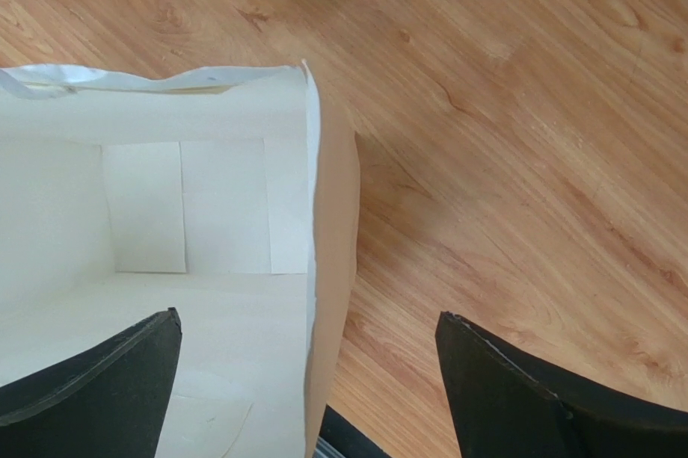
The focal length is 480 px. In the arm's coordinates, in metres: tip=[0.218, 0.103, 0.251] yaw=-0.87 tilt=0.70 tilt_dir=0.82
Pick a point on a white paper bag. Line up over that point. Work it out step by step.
White paper bag: pixel (64, 206)
Where the gripper would land: (344, 233)
Offset right in the picture ≈ -0.199 m
Offset up in the picture ≈ 0.026 m
Picture right, in the arm's axes = (cos(yaw), sin(yaw)) = (cos(-0.87), sin(-0.87)) = (0.645, -0.764)
Picture up, in the arm's axes = (-sin(yaw), cos(yaw)) = (0.764, 0.645)
Move = offset right * picture right + offset up * picture up = -0.199 * (0.645, -0.764) + 0.026 * (0.764, 0.645) = (-0.108, 0.169) m
New position = tip + move = (0.218, 0.103) + (-0.108, 0.169) = (0.110, 0.272) m
Distance to move = sqrt((-0.108)^2 + 0.169^2) = 0.201 m
Already lined up (within 0.02 m)? 0.201 >= 0.02, so no
